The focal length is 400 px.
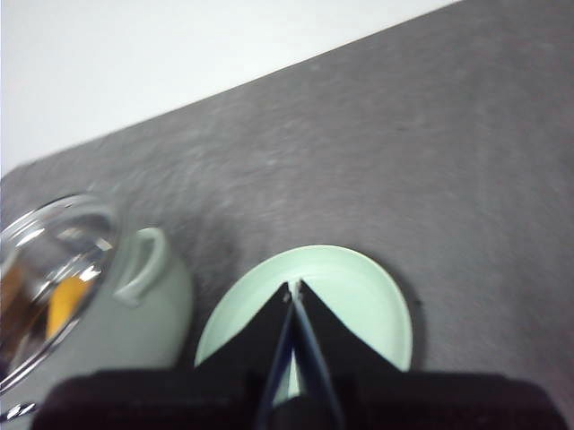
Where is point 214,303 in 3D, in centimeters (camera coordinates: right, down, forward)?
(-8.9, 10.0, 45.2)

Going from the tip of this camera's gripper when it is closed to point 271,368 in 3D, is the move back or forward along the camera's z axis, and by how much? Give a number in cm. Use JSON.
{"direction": "back", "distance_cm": 5.4}

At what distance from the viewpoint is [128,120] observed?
898 mm

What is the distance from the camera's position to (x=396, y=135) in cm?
50.5

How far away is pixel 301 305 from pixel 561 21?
592 millimetres

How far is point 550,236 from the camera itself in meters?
0.339

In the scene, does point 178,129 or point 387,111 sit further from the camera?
point 178,129

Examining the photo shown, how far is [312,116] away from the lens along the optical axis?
61.6cm

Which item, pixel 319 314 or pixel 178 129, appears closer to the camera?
pixel 319 314

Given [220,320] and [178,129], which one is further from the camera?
[178,129]

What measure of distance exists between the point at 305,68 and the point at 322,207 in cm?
36.0

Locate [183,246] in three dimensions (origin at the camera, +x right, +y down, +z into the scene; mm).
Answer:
(-148, 44, 541)

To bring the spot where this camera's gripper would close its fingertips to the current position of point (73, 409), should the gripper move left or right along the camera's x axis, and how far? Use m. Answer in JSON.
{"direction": "left", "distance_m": 0.028}

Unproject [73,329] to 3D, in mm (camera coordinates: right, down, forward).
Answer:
(-169, 88, 311)

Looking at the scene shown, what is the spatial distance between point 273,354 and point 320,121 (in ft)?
1.776

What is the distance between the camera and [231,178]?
1.963ft

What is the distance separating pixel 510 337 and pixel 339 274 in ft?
0.497

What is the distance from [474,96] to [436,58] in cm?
11.5

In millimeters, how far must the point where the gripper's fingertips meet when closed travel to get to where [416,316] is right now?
243

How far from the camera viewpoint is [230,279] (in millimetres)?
465

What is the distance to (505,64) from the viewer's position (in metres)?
0.505

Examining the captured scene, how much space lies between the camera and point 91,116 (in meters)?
0.902

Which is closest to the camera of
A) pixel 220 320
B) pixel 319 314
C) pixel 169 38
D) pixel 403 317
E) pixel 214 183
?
pixel 319 314

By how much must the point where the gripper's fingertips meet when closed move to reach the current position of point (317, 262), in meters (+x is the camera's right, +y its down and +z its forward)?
(0.024, 0.023, 0.273)

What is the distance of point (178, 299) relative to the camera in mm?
400

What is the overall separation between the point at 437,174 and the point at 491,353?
0.650 feet

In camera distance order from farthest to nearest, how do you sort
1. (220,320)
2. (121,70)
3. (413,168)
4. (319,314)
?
(121,70) → (413,168) → (220,320) → (319,314)
